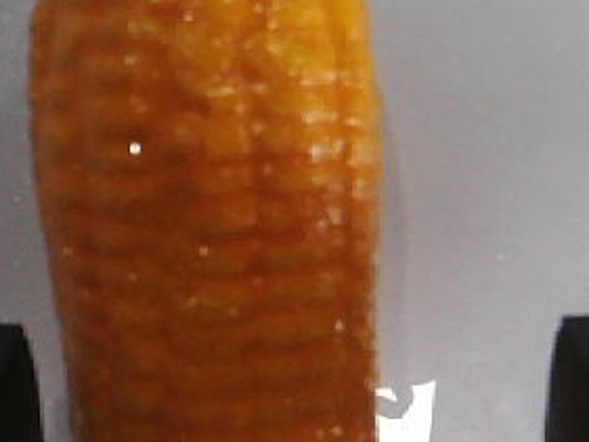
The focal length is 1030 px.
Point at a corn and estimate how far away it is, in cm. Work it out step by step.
Pixel: (206, 114)
Edge pixels: (51, 259), (374, 259)
Apparent size = 374 - 51 = 323 px
True size ~ 3.6 cm
Distance = focal length * true size / apparent size = 1030 * 3.6 / 323 = 11.5 cm
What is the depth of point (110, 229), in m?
0.110
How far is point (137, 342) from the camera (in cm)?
11.1
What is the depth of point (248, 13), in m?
0.109
